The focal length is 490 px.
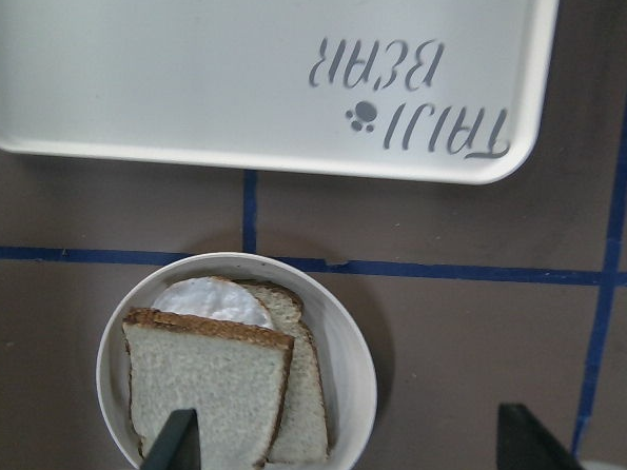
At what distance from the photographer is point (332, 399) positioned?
1.155ft

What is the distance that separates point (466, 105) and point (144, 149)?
0.22 meters

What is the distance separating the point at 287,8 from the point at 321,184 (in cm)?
11.5

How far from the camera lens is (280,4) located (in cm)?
31.8

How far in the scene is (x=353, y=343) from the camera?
1.075 ft

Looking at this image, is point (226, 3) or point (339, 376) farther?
point (339, 376)

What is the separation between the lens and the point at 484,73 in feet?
1.03

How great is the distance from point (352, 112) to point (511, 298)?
16.7cm

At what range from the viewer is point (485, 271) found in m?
0.34

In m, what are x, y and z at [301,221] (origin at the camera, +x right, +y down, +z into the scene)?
(-0.008, -0.009, 0.342)

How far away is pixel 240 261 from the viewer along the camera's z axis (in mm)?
325

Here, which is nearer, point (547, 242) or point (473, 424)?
point (547, 242)

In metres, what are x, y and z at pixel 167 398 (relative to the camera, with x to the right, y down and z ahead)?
(-0.101, 0.113, 0.335)

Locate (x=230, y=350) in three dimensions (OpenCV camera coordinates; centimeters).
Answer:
(-5.3, 7.4, 31.1)

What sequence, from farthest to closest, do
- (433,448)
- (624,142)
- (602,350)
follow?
(433,448), (602,350), (624,142)

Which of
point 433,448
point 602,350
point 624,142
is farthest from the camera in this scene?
point 433,448

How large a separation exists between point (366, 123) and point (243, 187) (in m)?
0.09

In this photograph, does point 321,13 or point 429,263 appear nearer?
point 321,13

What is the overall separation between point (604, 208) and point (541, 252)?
48mm

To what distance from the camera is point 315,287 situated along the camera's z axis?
0.32m

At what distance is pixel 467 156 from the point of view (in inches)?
12.70

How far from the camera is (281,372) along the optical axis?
1.032 ft

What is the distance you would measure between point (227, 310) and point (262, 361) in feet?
0.15
